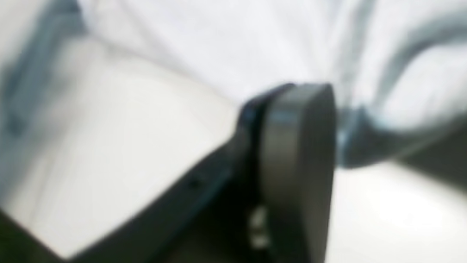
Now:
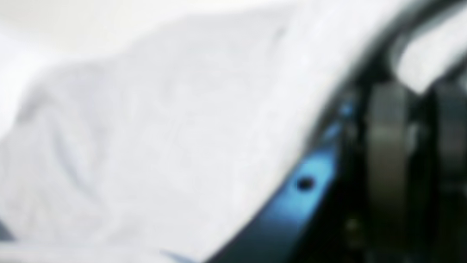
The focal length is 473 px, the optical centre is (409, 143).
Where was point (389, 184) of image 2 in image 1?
moved
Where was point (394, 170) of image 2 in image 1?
moved
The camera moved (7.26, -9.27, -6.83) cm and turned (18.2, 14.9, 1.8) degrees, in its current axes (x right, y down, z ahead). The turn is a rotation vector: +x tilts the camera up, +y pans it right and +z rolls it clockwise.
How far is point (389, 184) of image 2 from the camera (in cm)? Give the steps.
In image 1: it moved, so can't triangulate
Depth ≈ 9.4 cm
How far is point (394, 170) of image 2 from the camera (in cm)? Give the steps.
In image 1: it moved, so can't triangulate
Depth ≈ 9.4 cm
